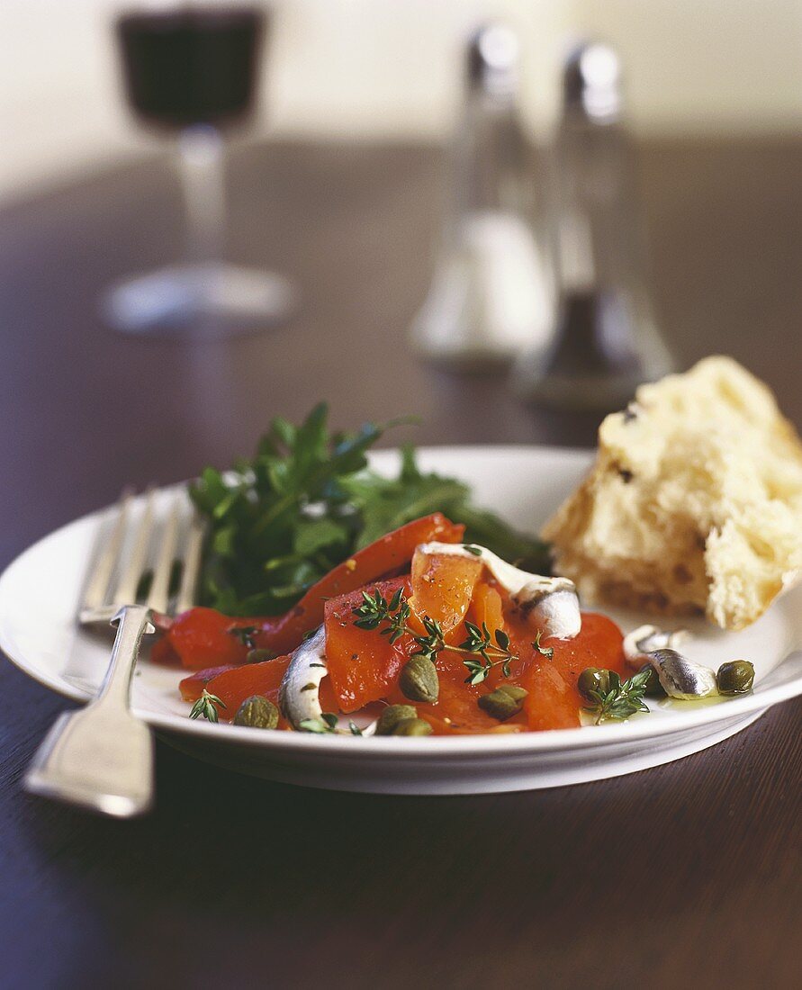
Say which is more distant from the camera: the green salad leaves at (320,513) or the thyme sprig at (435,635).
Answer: the green salad leaves
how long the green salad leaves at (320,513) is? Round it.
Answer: approx. 11 cm
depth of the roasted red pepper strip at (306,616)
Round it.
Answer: approx. 59 cm
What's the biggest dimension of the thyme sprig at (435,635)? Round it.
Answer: approx. 5 cm
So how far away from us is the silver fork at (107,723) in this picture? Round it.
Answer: approx. 49 cm
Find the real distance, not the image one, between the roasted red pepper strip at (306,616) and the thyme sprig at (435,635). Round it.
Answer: approx. 6 cm
